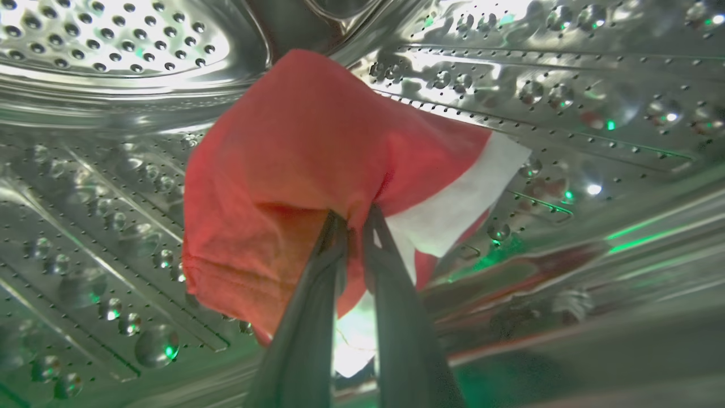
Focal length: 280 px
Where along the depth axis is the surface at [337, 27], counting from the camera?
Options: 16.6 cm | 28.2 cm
28.2 cm
